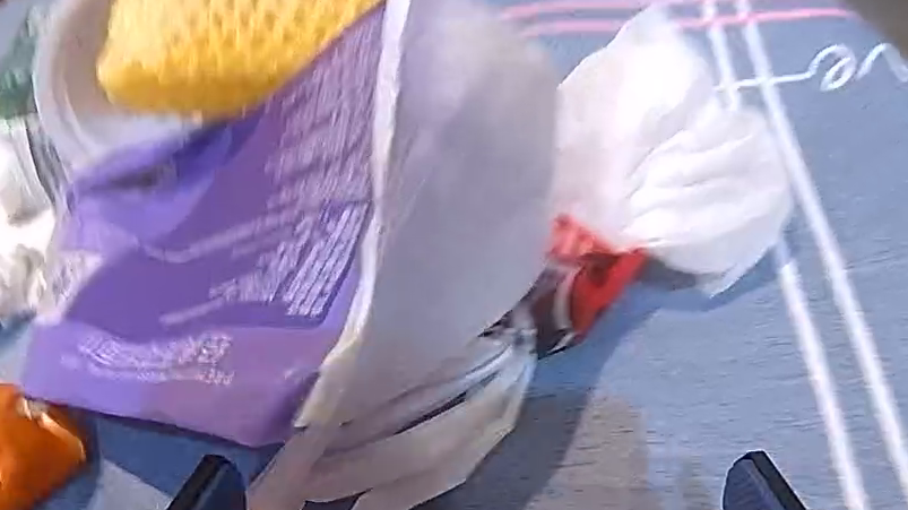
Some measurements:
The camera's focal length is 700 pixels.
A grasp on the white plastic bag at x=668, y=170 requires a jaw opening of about 6.8 centimetres.
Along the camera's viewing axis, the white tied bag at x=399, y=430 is 14.1 centimetres out.
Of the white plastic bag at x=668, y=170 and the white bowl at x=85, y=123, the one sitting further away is the white bowl.
